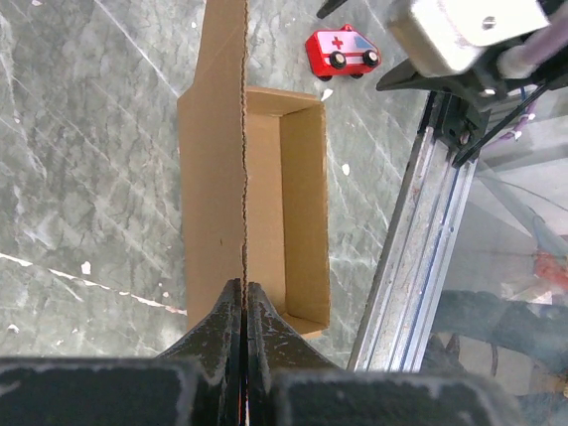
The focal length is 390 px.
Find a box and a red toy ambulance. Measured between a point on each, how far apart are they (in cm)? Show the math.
Box: pixel (271, 223), depth ≈ 33.4 cm
Red toy ambulance: pixel (337, 52), depth ≈ 33.3 cm
Offset across the image ≈ 15.8 cm
Depth offset = 33.4 - 33.3 = 0.1 cm
Total distance = sqrt(offset across the image^2 + depth offset^2) = sqrt(15.8^2 + 0.1^2) = 15.8 cm
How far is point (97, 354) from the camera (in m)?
0.274
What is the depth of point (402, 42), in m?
0.173
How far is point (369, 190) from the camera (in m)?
0.384
